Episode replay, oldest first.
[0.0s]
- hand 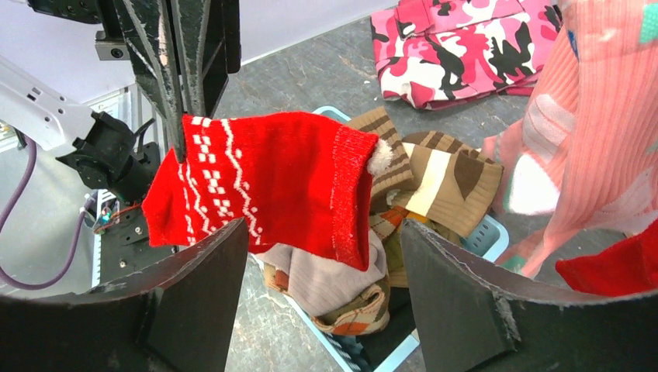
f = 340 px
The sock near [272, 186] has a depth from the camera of sixteen centimetres.
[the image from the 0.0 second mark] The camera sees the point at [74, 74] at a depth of sixty-eight centimetres.
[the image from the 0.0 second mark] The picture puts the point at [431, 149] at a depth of thirty-eight centimetres.
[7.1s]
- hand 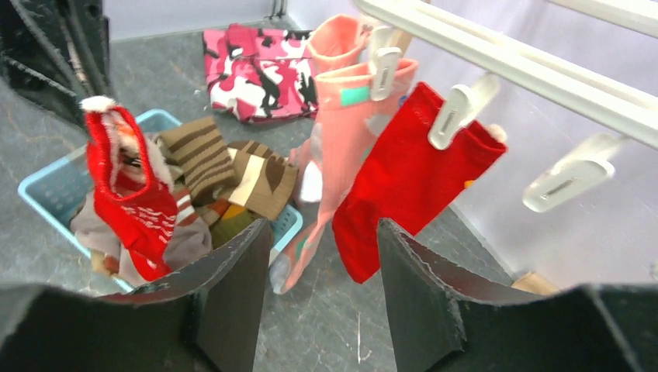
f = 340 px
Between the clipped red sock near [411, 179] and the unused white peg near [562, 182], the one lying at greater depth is the clipped red sock.
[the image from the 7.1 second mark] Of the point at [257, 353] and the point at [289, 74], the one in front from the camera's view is the point at [257, 353].
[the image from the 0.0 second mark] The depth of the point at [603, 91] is fourteen centimetres.
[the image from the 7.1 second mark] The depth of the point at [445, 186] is twenty-five centimetres.
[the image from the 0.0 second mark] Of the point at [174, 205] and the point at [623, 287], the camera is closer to the point at [174, 205].
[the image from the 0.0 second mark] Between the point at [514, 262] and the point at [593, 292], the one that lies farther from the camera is the point at [514, 262].
